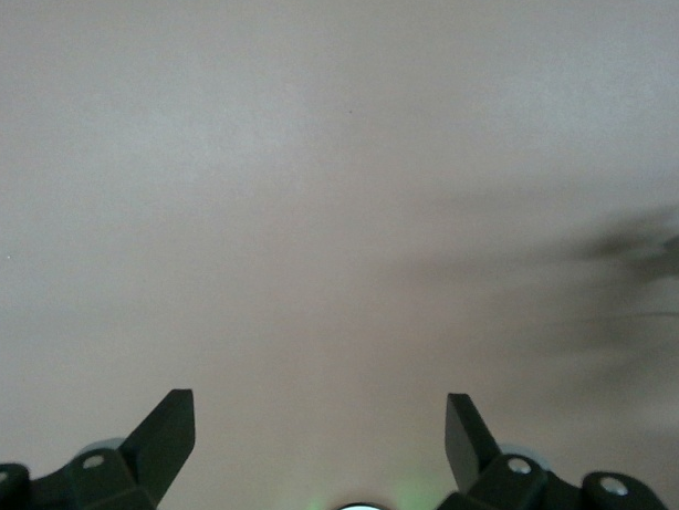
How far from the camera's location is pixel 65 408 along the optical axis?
668 mm

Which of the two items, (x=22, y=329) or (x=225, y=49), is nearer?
(x=225, y=49)

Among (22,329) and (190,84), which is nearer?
(190,84)

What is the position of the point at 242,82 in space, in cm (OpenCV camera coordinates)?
(-12.6, -22.5, 55.9)

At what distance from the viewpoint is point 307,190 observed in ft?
1.925

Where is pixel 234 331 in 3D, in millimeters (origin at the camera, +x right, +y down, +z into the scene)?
(-153, 112, 633)

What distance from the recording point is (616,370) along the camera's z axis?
0.627m

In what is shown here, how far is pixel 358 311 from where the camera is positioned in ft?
2.037

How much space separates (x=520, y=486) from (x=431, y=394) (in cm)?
57.5

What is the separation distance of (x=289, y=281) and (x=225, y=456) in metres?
0.309

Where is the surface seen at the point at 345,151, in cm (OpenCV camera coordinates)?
(0.8, -13.9, 57.4)

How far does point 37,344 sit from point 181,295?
23.9 cm

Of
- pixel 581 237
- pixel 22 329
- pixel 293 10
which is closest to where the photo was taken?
pixel 293 10

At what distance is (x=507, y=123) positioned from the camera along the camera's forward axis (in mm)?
560

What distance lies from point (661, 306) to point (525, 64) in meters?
0.396

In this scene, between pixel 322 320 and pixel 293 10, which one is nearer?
pixel 293 10

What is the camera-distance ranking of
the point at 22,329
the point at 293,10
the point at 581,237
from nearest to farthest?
the point at 293,10 → the point at 581,237 → the point at 22,329

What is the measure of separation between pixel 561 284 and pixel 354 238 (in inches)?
11.92

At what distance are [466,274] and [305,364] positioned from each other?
269 millimetres

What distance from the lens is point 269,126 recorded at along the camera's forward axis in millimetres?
570

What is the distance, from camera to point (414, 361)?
634 mm

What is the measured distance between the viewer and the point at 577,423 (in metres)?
0.647

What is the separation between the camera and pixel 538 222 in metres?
0.586
